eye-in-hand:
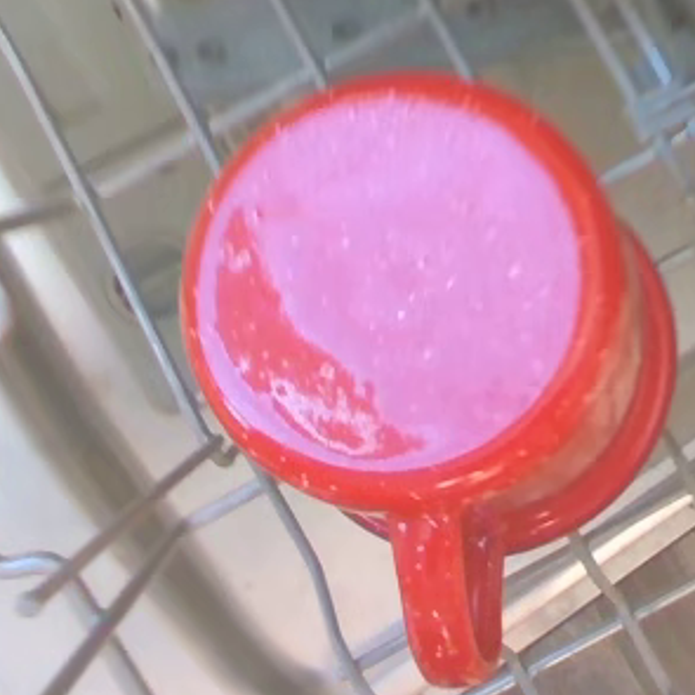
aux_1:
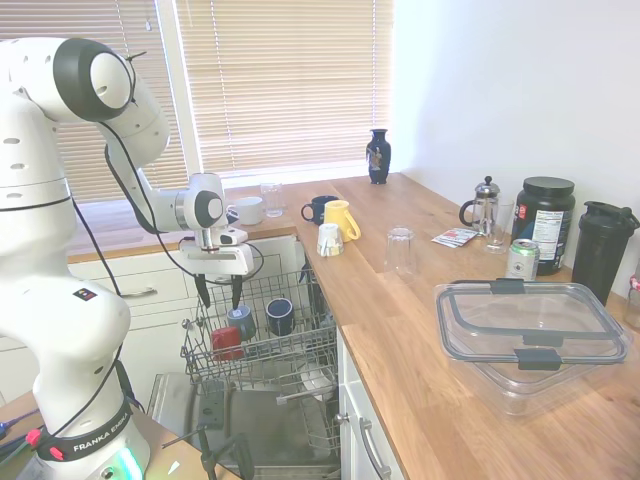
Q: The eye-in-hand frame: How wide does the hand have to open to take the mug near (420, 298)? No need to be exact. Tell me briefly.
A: From the image, the width of the mug near (420, 298) is estimated at 0.07m.
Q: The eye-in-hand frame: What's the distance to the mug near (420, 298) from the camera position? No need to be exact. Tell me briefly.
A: The z-distance from the camera to the mug near (420, 298) is 0.24m.
